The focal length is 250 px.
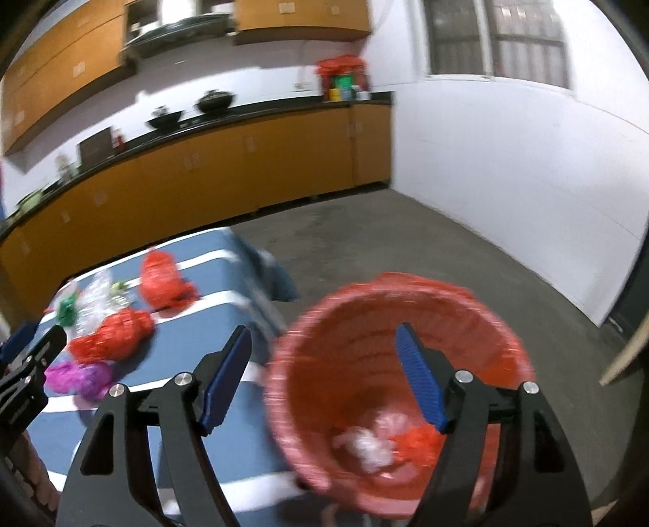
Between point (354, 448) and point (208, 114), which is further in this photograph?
point (208, 114)

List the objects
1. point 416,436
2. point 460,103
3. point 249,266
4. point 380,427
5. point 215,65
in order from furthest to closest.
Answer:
1. point 215,65
2. point 460,103
3. point 249,266
4. point 380,427
5. point 416,436

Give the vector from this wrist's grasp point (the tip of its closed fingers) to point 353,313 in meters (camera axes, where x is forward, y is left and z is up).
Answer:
(0.185, -0.037, -0.028)

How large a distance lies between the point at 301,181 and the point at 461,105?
1.227m

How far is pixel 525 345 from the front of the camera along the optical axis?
66.9 centimetres

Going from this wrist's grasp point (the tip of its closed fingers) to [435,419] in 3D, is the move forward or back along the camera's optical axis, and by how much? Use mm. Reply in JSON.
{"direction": "back", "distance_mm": 66}

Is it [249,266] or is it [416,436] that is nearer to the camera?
[416,436]

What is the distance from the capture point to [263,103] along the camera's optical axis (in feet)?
5.815

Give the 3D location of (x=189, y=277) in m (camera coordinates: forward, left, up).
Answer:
(0.376, 0.226, -0.024)

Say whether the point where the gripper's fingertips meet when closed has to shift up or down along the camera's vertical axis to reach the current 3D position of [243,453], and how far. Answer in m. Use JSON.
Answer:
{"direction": "down", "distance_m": 0.123}

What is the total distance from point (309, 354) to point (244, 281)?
0.210 m

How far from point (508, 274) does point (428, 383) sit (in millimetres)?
1289

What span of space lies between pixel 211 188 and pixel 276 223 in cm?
52.0

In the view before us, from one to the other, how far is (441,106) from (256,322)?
164.9 centimetres

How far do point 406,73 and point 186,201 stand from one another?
1.823m

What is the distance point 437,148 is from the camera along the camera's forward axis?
1420 millimetres

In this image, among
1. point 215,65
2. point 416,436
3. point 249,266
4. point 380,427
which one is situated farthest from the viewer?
point 215,65

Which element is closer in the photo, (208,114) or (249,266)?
(249,266)

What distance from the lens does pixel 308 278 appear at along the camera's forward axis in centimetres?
115.6

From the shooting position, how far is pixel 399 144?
176.6 centimetres

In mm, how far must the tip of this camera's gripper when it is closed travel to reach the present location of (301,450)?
117

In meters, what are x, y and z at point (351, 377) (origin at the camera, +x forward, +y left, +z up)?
(0.372, -0.044, -0.183)

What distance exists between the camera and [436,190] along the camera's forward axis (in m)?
1.583

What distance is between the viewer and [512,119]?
0.831 meters

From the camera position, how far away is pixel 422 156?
1587mm

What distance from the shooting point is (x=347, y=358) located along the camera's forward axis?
0.348 m

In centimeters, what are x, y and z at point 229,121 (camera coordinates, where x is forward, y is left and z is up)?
(133.4, 61.1, 91.4)
